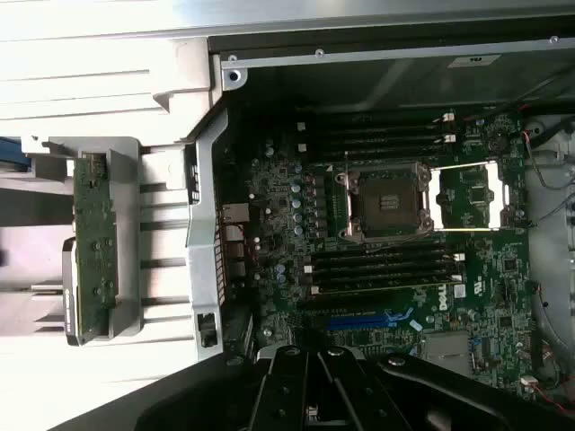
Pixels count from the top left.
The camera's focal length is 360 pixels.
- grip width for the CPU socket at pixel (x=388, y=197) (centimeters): 8
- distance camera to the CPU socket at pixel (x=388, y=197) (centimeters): 35
